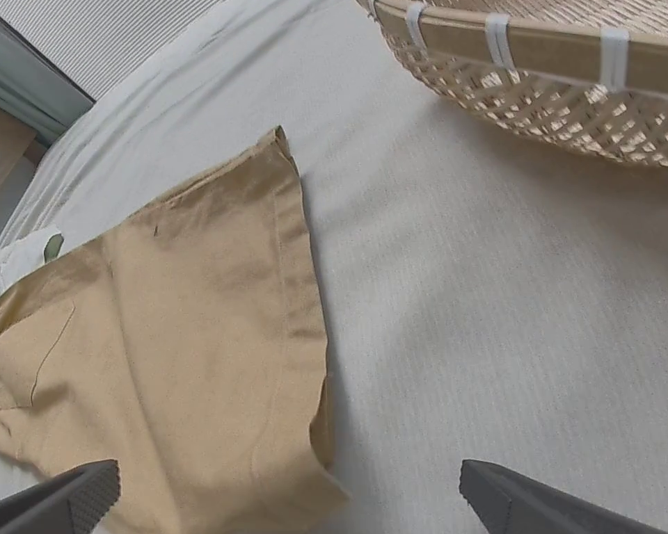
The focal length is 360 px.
Let me know the depth of the spot at (489, 472). (Unit: centimeters)
8.0
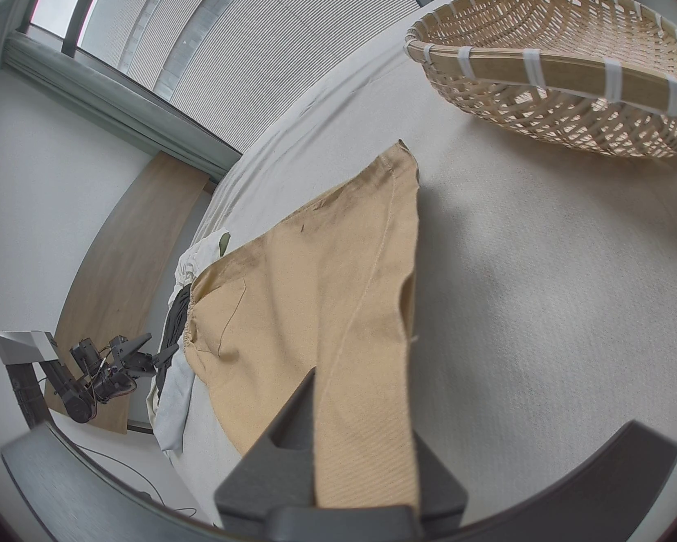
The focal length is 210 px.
Let me know the depth of the spot at (178, 196). (Unit: centimeters)
102.1
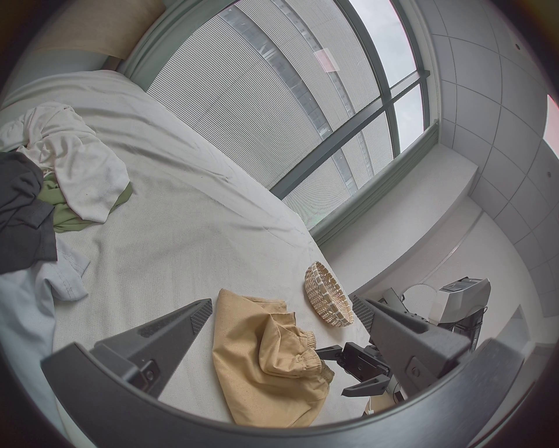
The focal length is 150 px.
Let me know the depth of the spot at (217, 192). (Unit: centimeters)
49.5
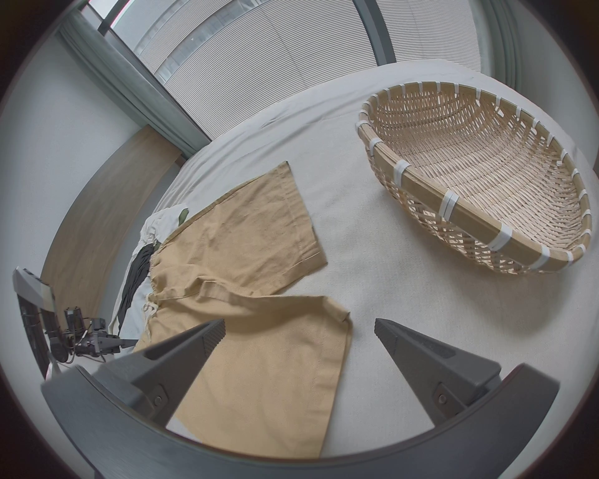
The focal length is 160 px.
Let me know the depth of the spot at (265, 197). (Unit: centimeters)
28.0
